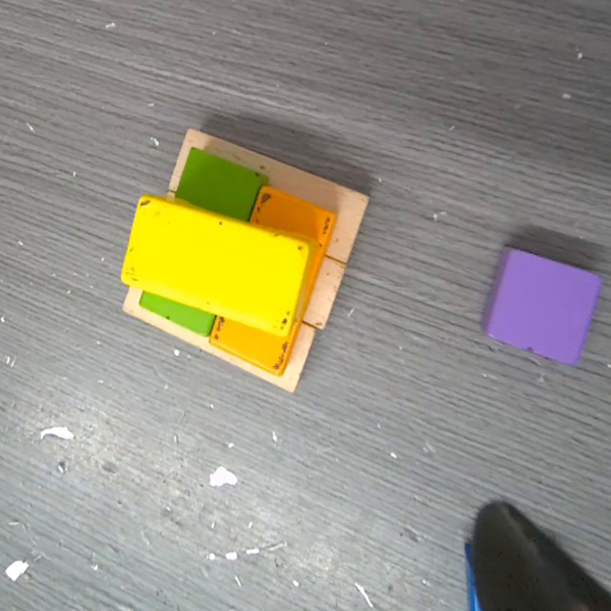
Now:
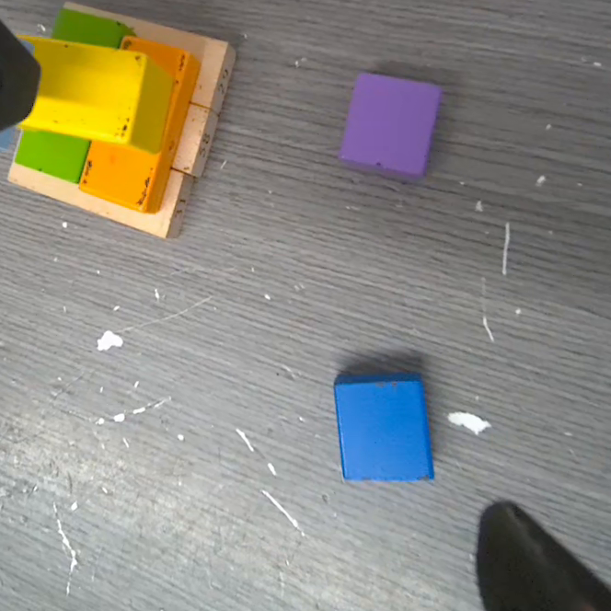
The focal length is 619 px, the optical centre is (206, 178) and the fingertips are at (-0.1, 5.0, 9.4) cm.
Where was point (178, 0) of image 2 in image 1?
[307, 131]
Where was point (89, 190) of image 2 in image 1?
[214, 344]
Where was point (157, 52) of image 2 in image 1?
[295, 213]
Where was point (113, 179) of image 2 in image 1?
[246, 340]
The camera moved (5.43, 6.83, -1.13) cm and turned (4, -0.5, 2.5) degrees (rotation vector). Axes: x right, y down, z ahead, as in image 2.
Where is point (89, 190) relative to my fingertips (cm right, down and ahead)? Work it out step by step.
In image 1: (214, 344)
Lens distortion: small
With the camera's turn undone = (214, 344) rotated by (-4, 0.5, -2.5) degrees = (228, 391)
Parallax in y = 391 - 190 = 201 px
Pixels from centre = 391 - 178 = 213 px
Depth = (focal length × move down - pixels from centre × move ahead) / parallax = (619 × 6.83 - 213 × (-1.13)) / 201 = (4227.77 - (-240.69)) / 201 = 4468.46 / 201 = 22.2 cm
Right of the camera = (x - centre x) × depth / focal length = (89 - 206) × 22.2 / 619 = -4.2 cm
Down from the camera = (y - centre y) × depth / focal length = (190 - 178) × 22.2 / 619 = 0.4 cm
Offset = (right, down, depth) - fingertips = (-4.2, 0.4, 22.2) - (-0.1, 5.0, 9.4) = (-4.1, -4.6, 12.8) cm
Would the fingertips close on that exact spot? no
